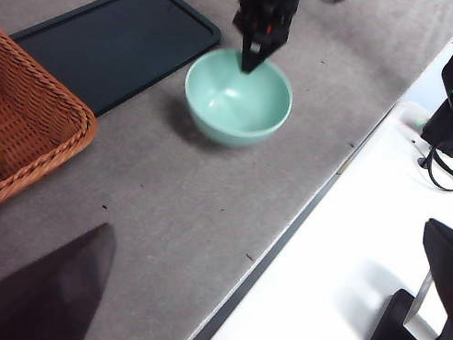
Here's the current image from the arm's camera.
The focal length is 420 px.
The left-right offset of the teal bowl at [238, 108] with respect to the end effector is 0.04 m to the left.
From the hand's current position, the wicker basket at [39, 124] is to the left.
Along the gripper's pointing direction, the wicker basket lies ahead of the fingertips by 0.33 m.
The teal bowl has a depth from the camera of 0.54 m.
